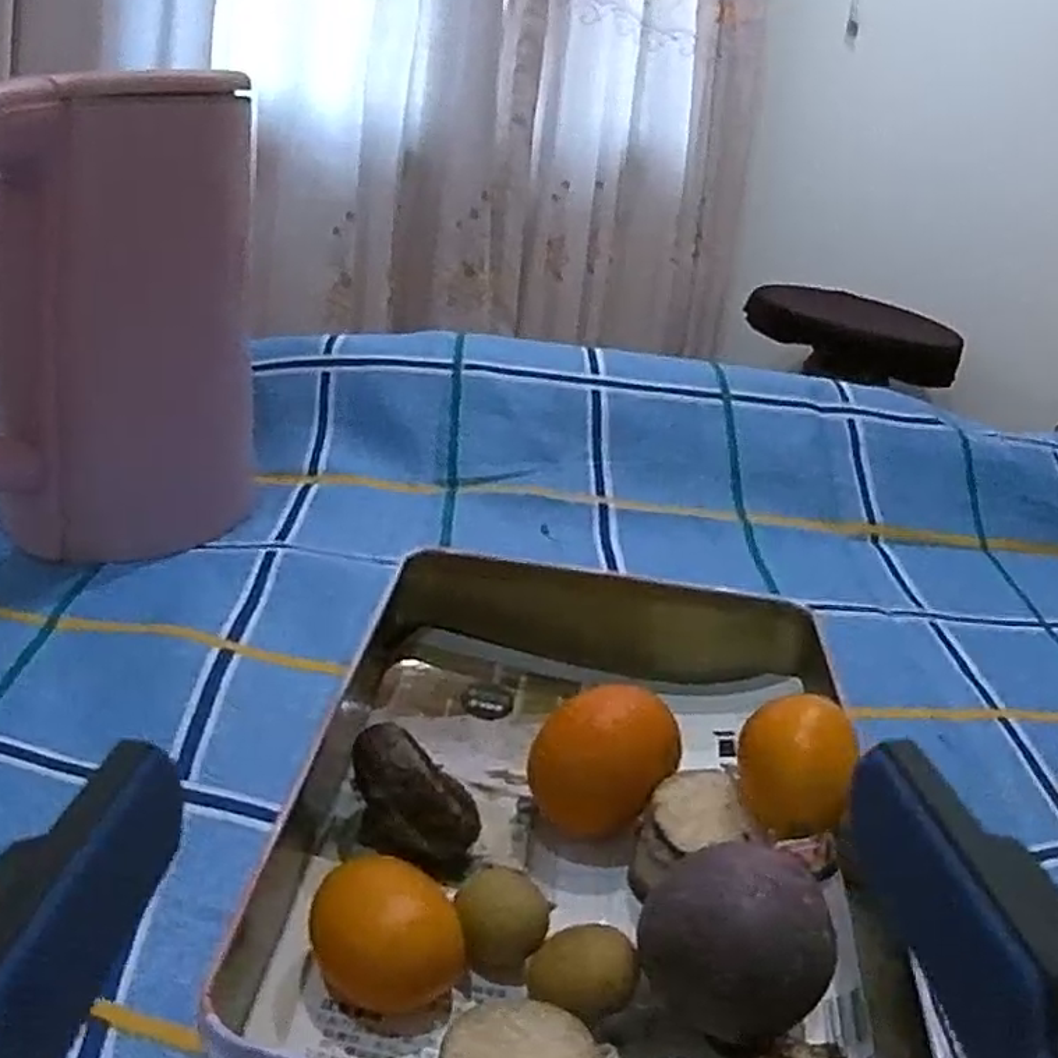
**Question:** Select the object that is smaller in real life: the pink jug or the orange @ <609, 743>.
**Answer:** the orange

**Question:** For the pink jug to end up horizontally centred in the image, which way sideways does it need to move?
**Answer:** right

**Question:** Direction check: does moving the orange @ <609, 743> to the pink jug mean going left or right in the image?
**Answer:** left

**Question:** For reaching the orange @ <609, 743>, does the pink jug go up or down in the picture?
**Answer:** down

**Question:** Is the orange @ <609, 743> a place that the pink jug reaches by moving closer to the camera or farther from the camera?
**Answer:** closer

